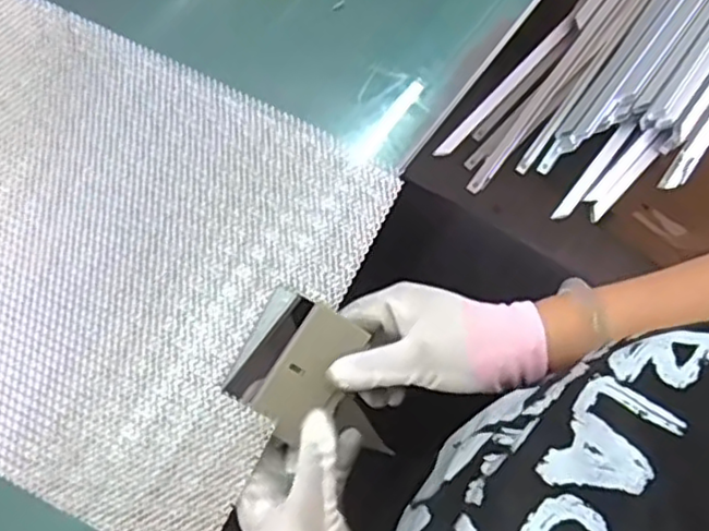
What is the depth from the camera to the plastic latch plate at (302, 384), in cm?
45.9
